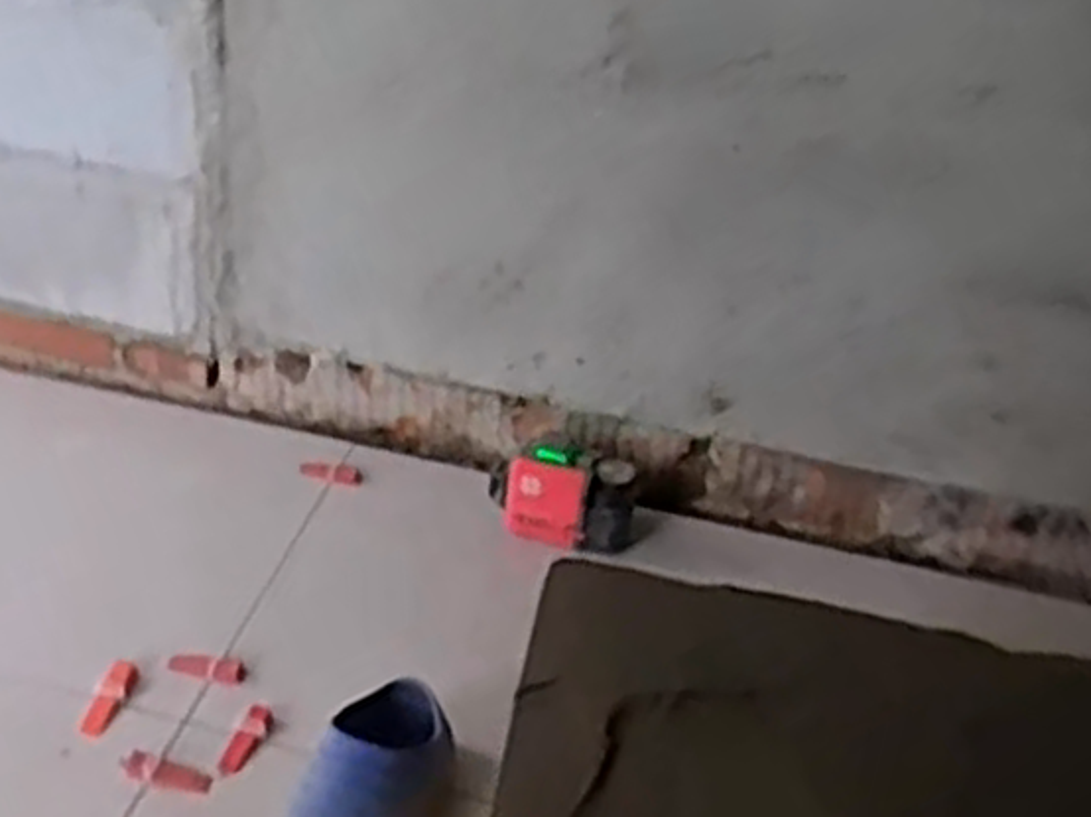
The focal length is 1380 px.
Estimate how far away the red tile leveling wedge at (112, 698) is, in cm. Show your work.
Edge pixels: (131, 661), (84, 736)
Actual span ≈ 8.1 cm
Span in pixels = √((131 - 84)² + (736 - 661)²) = 89 px
Depth = focal length × actual span / span in pixels = 1380 × 8.1 / 89 = 125.6 cm
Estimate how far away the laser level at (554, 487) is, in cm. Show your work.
Edge pixels: (488, 493), (635, 493)
Actual span ≈ 16.1 cm
Span in pixels = 635 - 488 = 147 px
Depth = focal length × actual span / span in pixels = 1380 × 16.1 / 147 = 151.1 cm
